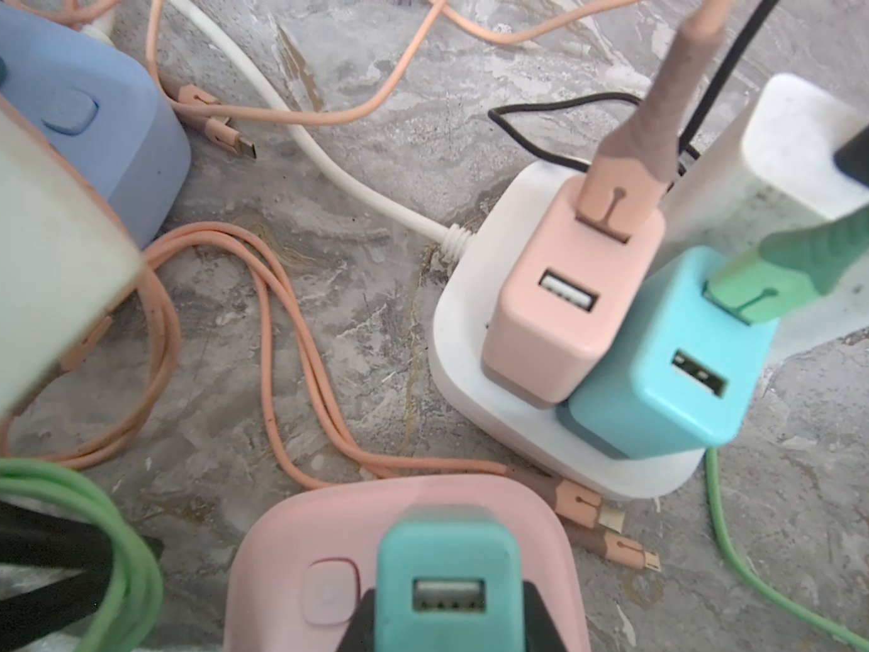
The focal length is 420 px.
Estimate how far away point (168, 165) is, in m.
0.160
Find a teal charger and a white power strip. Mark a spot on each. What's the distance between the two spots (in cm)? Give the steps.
Teal charger: pixel (448, 562), depth ~ 7.4 cm
White power strip: pixel (763, 184), depth ~ 8.9 cm
Difference across the image ~ 9.6 cm
Depth difference = 8.9 - 7.4 = 1.5 cm
Straight-line distance = sqrt(difference across the image**2 + depth difference**2) = sqrt(9.6**2 + 1.5**2) = 9.7 cm
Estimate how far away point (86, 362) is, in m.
0.154
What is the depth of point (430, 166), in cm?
18.4
